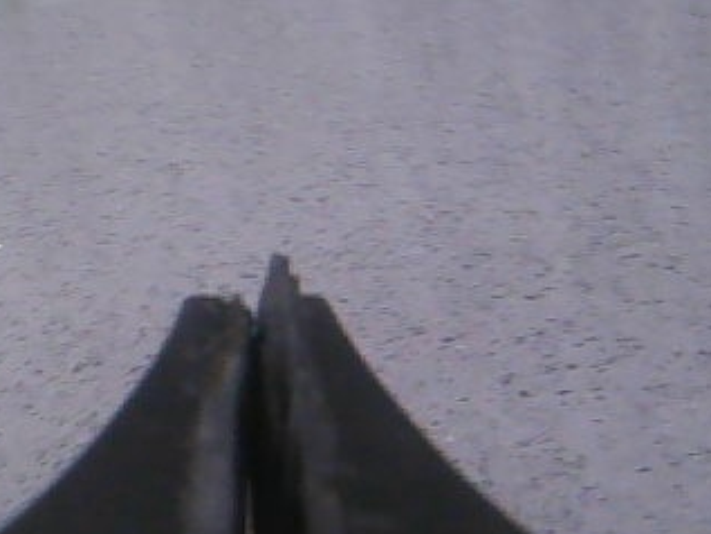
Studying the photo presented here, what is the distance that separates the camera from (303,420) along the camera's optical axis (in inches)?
3.67

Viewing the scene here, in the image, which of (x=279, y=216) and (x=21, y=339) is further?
(x=279, y=216)

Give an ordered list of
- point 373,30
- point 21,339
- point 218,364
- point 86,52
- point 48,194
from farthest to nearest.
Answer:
point 86,52 → point 373,30 → point 48,194 → point 21,339 → point 218,364

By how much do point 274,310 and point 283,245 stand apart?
284 millimetres

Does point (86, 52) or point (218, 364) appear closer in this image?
point (218, 364)

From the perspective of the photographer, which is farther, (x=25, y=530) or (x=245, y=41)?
(x=245, y=41)

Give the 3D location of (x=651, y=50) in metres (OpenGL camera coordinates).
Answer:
(0.126, 0.093, -0.476)

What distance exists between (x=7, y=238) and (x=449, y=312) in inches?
7.58

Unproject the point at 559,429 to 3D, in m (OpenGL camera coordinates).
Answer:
(0.054, -0.043, -0.309)

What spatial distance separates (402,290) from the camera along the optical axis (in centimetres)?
37.0

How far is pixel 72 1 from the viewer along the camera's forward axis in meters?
0.668

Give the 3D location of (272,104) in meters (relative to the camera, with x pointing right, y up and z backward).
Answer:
(-0.038, 0.074, -0.498)

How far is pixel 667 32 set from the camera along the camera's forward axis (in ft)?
1.598

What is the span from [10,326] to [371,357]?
13.6 cm

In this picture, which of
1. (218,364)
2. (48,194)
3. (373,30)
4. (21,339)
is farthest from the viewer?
(373,30)

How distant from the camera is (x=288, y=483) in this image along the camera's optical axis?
3.66 inches

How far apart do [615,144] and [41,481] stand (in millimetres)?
237

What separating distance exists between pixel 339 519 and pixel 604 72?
1.359ft

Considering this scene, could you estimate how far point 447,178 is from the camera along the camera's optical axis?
42.1 centimetres

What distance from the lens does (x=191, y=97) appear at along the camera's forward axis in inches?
20.39

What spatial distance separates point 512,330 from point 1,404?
164 mm

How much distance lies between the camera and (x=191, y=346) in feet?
0.354

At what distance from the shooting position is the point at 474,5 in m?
0.549
